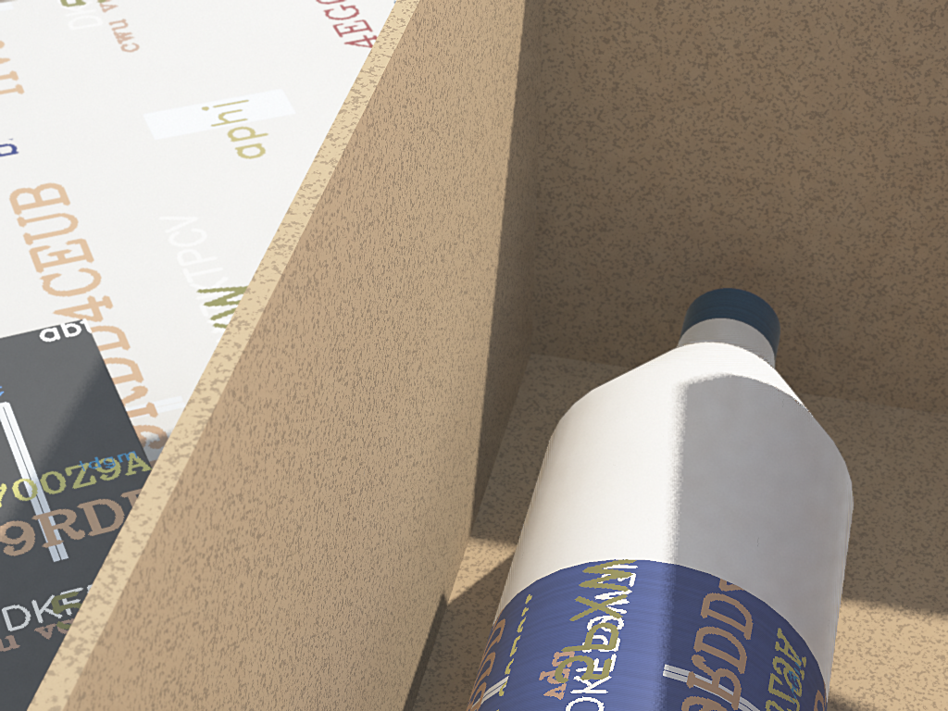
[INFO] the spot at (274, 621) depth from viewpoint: 43.7 cm.
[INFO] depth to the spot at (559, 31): 66.0 cm.
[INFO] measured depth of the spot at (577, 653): 51.1 cm.
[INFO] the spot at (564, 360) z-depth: 73.5 cm.
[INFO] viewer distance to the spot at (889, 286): 69.0 cm.
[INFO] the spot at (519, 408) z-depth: 71.5 cm.
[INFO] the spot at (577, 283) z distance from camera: 71.6 cm.
